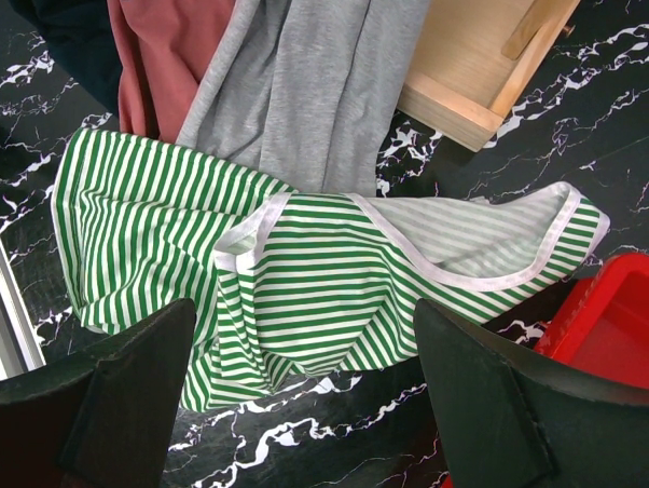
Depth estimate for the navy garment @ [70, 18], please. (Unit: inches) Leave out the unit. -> 14.6
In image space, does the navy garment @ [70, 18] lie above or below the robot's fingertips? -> above
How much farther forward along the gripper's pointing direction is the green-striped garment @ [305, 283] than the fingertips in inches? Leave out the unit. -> 4.8
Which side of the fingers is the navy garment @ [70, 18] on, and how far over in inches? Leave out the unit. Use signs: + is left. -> 8.2
